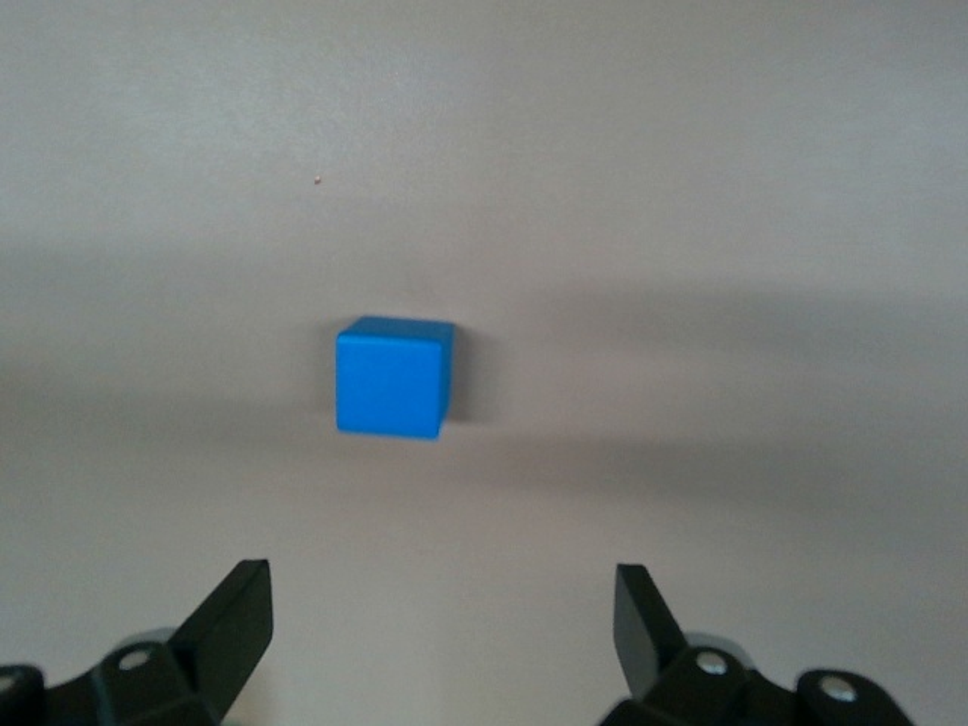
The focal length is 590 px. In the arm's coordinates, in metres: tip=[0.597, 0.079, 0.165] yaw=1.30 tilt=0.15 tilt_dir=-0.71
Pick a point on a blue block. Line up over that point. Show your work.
Blue block: at (390, 359)
Where the gripper would land: (484, 397)
Offset right in the image ≈ -0.039 m
Offset up in the image ≈ 0.034 m
Image right, in the arm's axes = (cos(yaw), sin(yaw)) = (cos(1.30), sin(1.30)) = (0.267, 0.964)
Image up, in the arm's axes = (-sin(yaw), cos(yaw)) = (-0.964, 0.267)
Move = offset right × image right + offset up × image up = -0.039 × (0.267, 0.964) + 0.034 × (-0.964, 0.267) = (-0.043, -0.029) m
Target = tip + move = (0.597, 0.079) + (-0.043, -0.029) = (0.554, 0.050) m
Length of the move = √((-0.043)² + (-0.029)²) = 0.052 m
Lined up already (within 0.02 m)? 0.052 ≥ 0.02, so no
